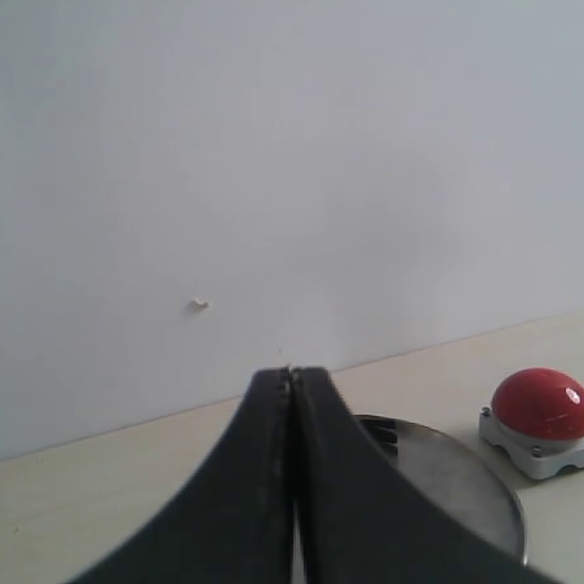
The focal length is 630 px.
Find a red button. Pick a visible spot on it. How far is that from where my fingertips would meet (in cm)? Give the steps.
Where the fingertips would meet: pixel (289, 414), depth ≈ 12.0 cm
Red button: pixel (543, 403), depth ≈ 56.1 cm
Ahead = object depth - fingertip depth = 56.1 - 12.0 = 44.1 cm
Right of the fingertips ≈ 22.8 cm
Down from the fingertips ≈ 10.7 cm
Distance = sqrt(ahead^2 + right^2 + down^2) = sqrt(44.1^2 + 22.8^2 + 10.7^2) = 50.8 cm
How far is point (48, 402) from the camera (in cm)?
65.6
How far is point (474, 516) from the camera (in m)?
0.518
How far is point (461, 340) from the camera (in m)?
0.806
